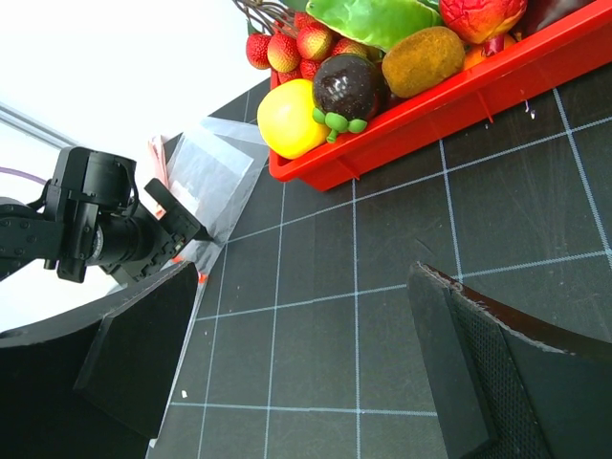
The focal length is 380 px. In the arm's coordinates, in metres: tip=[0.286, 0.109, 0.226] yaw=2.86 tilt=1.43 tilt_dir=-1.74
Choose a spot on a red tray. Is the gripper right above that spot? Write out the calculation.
Red tray: pixel (572, 47)
Where the gripper would land: (471, 357)
Gap right in the picture ≈ 0.136 m
Gap up in the picture ≈ 0.201 m
Picture right, in the arm's axes = (cos(yaw), sin(yaw)) = (cos(2.86), sin(2.86)) = (-0.961, 0.278)
Picture up, in the arm's axes = (-sin(yaw), cos(yaw)) = (-0.278, -0.961)
Move = gap right × picture right + gap up × picture up = 0.136 × (-0.961, 0.278) + 0.201 × (-0.278, -0.961) = (-0.187, -0.155) m
New position = tip + move = (0.286, 0.109) + (-0.187, -0.155) = (0.099, -0.046) m
Distance to move = √((-0.187)² + (-0.155)²) = 0.243 m
Lined up (within 0.02 m)? 0.243 ≥ 0.02, so no
